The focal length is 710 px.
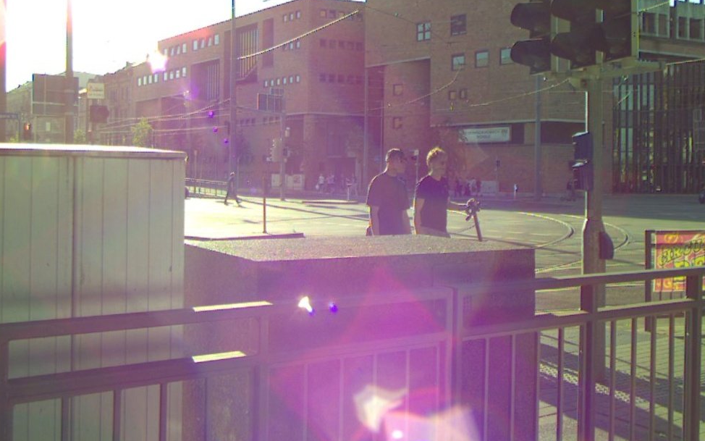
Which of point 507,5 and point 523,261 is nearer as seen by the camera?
point 507,5

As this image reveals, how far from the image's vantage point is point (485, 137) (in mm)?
79103

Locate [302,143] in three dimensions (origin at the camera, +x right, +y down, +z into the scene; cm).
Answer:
(-560, -802, 7755)

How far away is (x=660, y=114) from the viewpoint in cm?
6978

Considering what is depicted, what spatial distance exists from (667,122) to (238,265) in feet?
217

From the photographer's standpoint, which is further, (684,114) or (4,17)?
(684,114)

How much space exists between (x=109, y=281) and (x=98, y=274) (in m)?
0.92

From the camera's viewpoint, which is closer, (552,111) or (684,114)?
(552,111)

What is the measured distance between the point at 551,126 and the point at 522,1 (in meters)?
68.4

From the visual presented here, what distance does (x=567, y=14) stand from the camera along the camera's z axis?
5.26 m

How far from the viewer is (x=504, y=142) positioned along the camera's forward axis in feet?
220

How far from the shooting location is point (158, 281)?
9674 millimetres

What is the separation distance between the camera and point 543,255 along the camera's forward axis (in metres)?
14.3

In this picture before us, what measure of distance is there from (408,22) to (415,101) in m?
7.75

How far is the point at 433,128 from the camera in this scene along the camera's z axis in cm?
6388

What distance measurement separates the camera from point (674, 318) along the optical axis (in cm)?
833

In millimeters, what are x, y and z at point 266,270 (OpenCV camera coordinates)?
(-1371, 752, 11202)

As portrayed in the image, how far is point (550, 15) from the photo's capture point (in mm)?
5477

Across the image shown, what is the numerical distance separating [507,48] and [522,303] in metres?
4.40

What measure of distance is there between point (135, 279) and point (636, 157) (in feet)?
218

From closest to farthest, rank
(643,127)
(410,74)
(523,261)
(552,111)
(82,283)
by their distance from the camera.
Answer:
(82,283)
(523,261)
(552,111)
(643,127)
(410,74)

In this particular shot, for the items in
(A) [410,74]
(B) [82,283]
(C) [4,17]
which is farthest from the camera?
(A) [410,74]

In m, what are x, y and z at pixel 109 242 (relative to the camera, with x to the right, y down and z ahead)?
(-5.16, 0.46, 14.66)
